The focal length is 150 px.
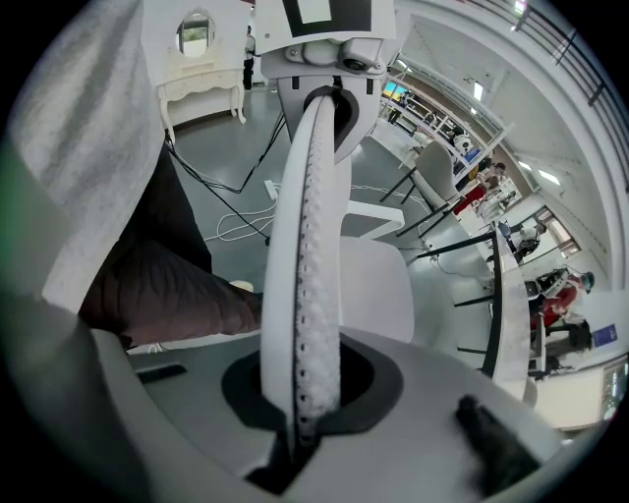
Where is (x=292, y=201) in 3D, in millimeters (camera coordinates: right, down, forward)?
(-15, -29, 83)

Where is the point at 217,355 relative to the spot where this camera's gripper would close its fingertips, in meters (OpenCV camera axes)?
(-0.530, 0.495, 0.503)

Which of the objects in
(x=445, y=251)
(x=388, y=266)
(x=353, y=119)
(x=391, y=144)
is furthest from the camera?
(x=391, y=144)

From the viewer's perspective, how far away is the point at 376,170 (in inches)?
68.22

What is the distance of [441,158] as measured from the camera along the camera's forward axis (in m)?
0.705

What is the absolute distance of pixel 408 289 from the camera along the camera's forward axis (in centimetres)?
54.7

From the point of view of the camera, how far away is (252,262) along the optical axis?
0.867 m

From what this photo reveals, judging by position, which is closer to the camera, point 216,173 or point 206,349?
point 206,349

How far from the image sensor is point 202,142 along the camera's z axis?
1.167 metres

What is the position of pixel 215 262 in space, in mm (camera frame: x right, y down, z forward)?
(-626, 63, 801)

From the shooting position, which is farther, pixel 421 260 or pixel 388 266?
pixel 421 260

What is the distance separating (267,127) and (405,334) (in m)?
2.392

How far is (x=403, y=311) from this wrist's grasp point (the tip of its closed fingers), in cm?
53.0

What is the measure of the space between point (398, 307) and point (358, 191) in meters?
1.280

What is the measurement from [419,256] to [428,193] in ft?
1.879

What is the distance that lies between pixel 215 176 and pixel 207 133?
0.951 metres

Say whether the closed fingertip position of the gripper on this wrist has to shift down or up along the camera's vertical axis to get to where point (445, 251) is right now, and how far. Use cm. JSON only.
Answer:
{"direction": "up", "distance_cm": 6.4}

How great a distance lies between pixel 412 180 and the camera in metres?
1.125

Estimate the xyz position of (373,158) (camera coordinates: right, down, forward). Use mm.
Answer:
(807, -1370, 1890)

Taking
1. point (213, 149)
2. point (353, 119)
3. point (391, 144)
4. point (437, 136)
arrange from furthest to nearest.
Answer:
1. point (391, 144)
2. point (437, 136)
3. point (213, 149)
4. point (353, 119)

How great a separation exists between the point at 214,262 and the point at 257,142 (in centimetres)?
136.1

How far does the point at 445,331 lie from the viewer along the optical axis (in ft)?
3.349

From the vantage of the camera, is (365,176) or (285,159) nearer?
(285,159)

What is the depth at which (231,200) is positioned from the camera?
98.5cm

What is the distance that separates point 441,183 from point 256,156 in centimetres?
157.9

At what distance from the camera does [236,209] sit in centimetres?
96.9

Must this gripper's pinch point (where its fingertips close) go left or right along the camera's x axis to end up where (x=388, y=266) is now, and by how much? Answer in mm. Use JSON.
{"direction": "right", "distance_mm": 298}
